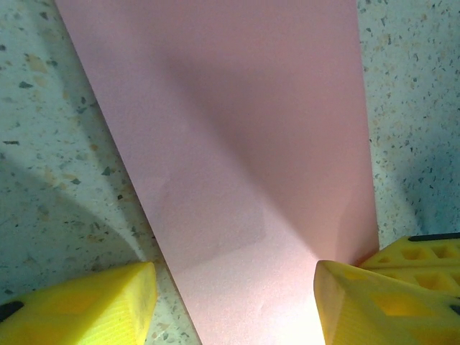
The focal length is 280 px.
Depth aside, aligning with the sheet seen at (237, 165) needs a move of 0 centimeters right and 3 centimeters up.
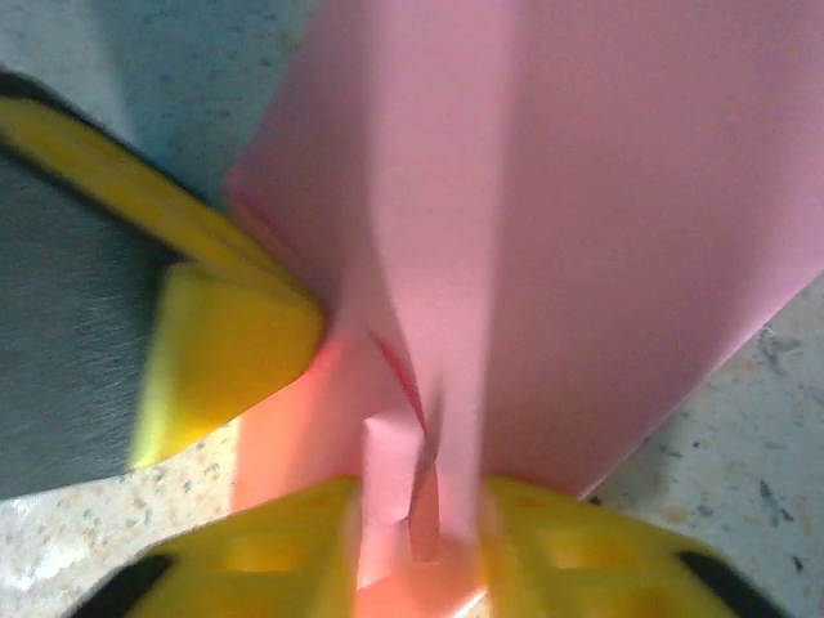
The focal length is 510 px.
Depth aside, aligning with the paper seen at (581, 231) needs a move of 3 centimeters right and 5 centimeters up.
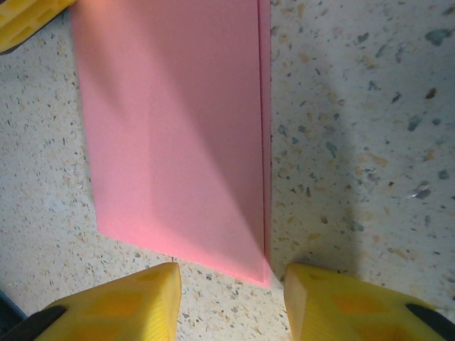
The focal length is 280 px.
Depth aside, aligning with the paper seen at (178, 135) needs a move of 2 centimeters left and 4 centimeters up.
